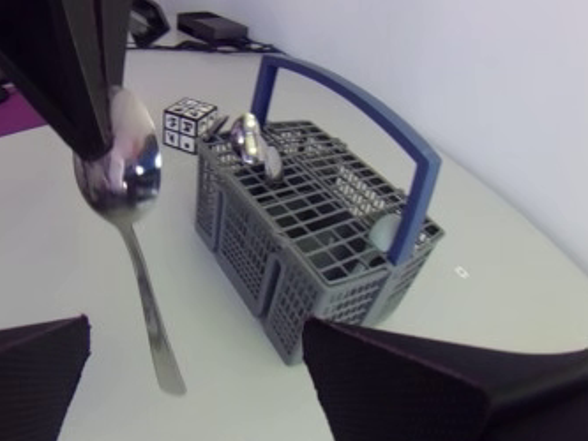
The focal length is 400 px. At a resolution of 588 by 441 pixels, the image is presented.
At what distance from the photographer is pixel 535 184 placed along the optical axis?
2.082ft

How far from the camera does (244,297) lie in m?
0.394

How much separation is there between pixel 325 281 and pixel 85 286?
24.9cm

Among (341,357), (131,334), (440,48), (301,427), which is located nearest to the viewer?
(341,357)

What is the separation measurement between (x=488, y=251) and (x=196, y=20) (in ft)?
3.248

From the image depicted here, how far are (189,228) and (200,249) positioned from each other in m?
0.037

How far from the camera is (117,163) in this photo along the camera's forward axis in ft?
0.375

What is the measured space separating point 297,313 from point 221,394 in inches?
3.81

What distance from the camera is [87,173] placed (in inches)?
4.49

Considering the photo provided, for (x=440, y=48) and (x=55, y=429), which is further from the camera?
(x=440, y=48)

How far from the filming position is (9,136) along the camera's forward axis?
0.542m

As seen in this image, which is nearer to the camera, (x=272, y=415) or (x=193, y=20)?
(x=272, y=415)

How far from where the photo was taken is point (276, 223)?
1.024 feet

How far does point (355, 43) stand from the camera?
860 mm

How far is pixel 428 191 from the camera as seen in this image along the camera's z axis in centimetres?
26.7

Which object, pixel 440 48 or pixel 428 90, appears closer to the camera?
pixel 440 48

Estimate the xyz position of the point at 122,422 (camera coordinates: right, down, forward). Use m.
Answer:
(-0.130, 0.165, 0.272)

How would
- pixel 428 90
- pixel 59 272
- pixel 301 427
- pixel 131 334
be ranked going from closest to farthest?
pixel 301 427
pixel 131 334
pixel 59 272
pixel 428 90

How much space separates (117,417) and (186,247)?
0.686ft

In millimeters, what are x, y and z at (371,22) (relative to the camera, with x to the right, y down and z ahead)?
(191, -431, 803)

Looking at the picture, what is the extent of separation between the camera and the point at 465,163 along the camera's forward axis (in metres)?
0.747

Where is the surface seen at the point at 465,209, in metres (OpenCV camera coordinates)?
(0.284, -0.019, 0.620)

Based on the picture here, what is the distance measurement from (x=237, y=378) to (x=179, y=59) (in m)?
0.841
